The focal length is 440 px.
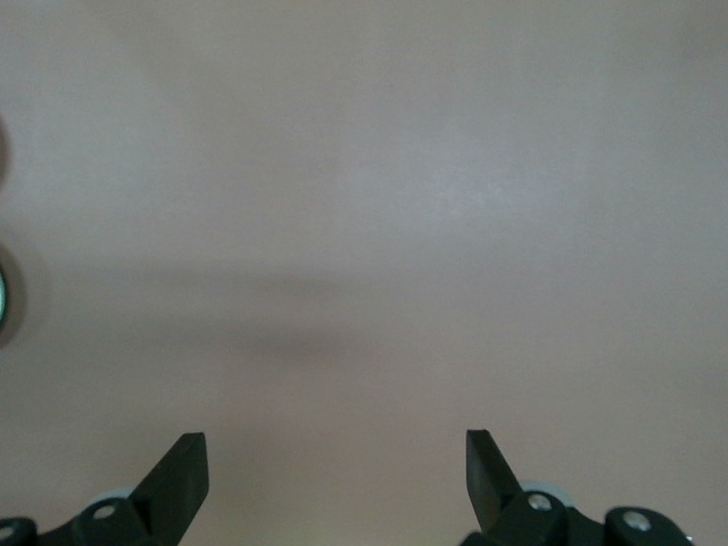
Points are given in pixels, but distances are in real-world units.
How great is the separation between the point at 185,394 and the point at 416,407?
339 millimetres

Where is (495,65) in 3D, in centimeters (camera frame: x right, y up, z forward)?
(17.0, 27.7, 57.8)

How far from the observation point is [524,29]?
0.571 metres

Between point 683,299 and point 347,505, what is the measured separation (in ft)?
1.852

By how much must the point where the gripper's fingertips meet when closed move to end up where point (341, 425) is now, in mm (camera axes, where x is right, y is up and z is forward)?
(-25, -161, 479)

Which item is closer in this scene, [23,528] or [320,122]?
[23,528]

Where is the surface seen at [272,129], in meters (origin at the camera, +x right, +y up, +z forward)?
(-0.128, 0.198, 0.598)

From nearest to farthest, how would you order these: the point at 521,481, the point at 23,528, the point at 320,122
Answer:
1. the point at 23,528
2. the point at 320,122
3. the point at 521,481

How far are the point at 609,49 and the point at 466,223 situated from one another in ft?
0.952

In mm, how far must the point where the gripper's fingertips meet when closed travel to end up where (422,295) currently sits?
463

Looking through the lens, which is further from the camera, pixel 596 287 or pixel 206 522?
pixel 206 522

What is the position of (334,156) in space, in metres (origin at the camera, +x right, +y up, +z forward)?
(-0.043, 0.161, 0.599)

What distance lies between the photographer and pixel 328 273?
61.8 cm

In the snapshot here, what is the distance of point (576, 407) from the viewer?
0.628m

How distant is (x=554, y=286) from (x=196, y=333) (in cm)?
51.2

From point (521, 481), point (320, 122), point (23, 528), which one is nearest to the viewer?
point (23, 528)

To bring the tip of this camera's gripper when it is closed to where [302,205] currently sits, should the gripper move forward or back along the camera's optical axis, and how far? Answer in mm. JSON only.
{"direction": "forward", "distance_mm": 444}

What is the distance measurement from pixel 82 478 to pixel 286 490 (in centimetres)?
31.3

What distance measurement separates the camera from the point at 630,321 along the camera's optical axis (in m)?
0.611

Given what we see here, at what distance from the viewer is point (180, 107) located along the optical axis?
59.8cm

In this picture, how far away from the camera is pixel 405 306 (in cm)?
61.9

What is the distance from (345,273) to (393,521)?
0.381 m

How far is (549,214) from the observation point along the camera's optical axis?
59.8cm

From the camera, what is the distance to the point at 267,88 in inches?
23.28

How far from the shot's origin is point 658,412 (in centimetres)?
62.5

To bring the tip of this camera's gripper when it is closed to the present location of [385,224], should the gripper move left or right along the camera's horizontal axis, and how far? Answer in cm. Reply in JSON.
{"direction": "right", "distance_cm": 3.6}
